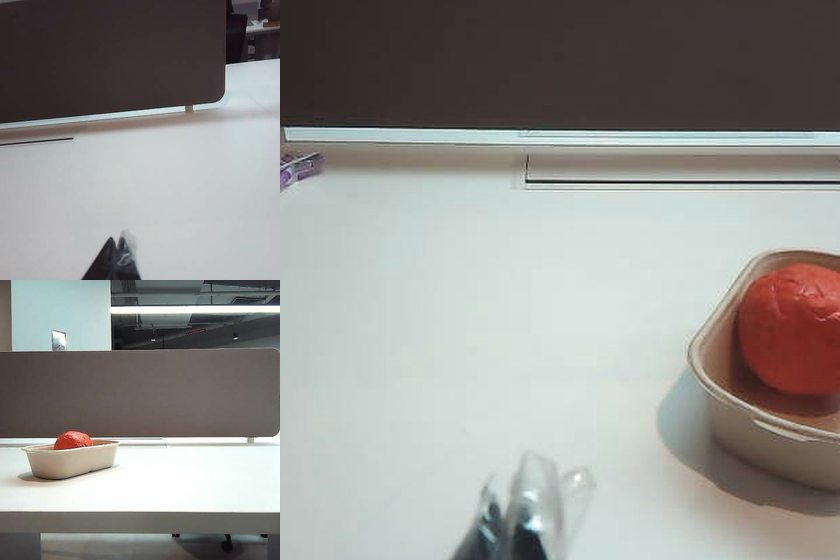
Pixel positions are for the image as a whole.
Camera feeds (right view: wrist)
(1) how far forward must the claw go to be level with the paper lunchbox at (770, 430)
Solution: About 0.143 m.
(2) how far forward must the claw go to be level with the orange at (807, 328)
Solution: About 0.208 m.
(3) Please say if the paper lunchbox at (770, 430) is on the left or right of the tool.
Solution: Right.
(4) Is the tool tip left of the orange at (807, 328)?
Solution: Yes.
